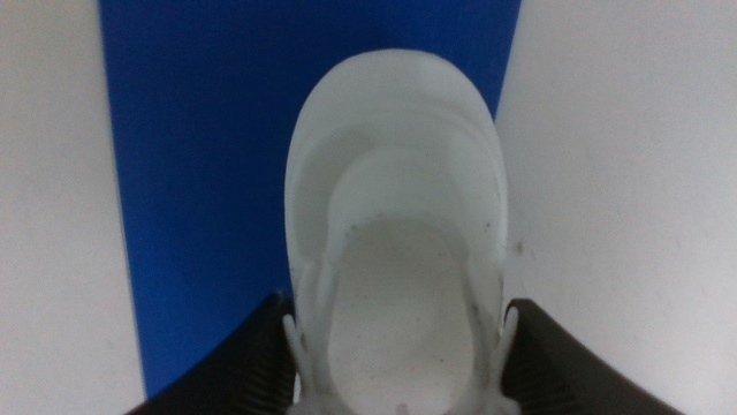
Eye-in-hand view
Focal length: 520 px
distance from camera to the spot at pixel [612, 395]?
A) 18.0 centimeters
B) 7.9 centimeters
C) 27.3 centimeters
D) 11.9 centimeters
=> B
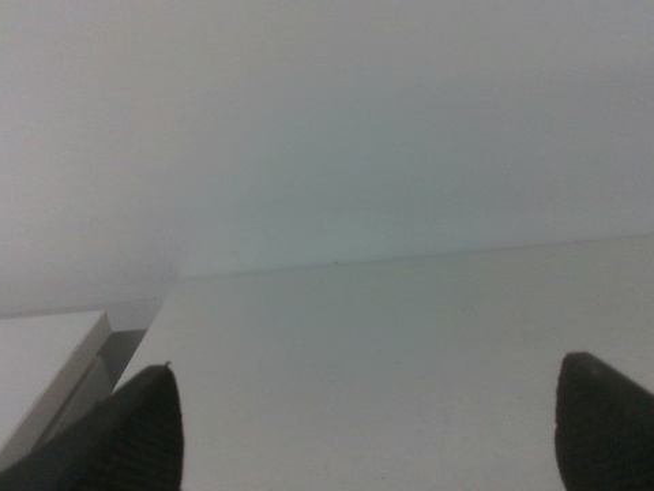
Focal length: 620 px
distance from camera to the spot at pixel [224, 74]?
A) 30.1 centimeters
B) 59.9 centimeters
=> B
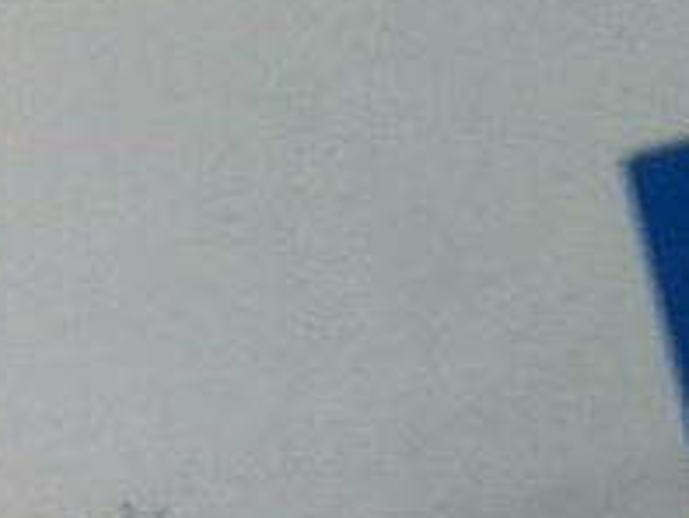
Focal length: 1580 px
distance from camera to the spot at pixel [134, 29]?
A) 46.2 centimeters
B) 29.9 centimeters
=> A
